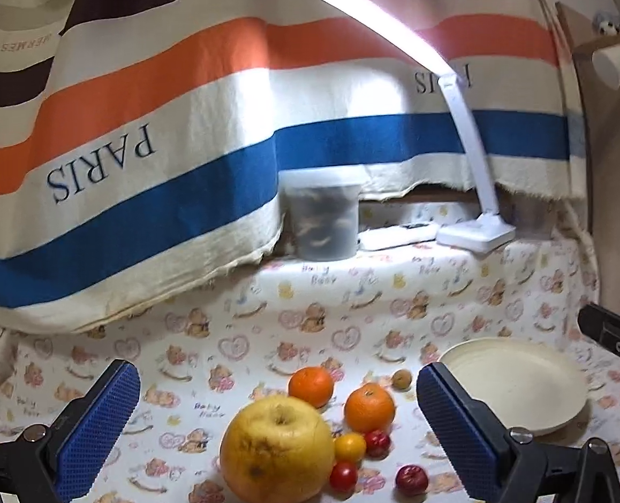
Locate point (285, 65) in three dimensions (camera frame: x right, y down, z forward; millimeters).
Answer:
(-25, -238, 372)

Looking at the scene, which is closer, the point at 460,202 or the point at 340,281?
the point at 340,281

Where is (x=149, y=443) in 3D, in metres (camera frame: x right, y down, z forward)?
(-0.156, 0.192, 0.257)

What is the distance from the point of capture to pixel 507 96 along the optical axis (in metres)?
0.35

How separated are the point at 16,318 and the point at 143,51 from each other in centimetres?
32.1

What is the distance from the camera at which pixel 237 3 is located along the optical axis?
278 millimetres

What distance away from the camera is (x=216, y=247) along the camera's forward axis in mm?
307

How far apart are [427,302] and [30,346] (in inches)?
20.53

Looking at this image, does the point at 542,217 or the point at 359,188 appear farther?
the point at 542,217

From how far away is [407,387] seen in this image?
1.153 ft

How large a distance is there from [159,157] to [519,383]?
0.47 meters

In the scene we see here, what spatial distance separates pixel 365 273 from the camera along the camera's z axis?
0.37 meters

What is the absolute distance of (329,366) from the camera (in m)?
0.38

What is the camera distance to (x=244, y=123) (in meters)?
0.30

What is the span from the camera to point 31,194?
0.24m

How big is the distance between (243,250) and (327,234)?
0.332 ft

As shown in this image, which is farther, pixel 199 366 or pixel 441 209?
pixel 441 209
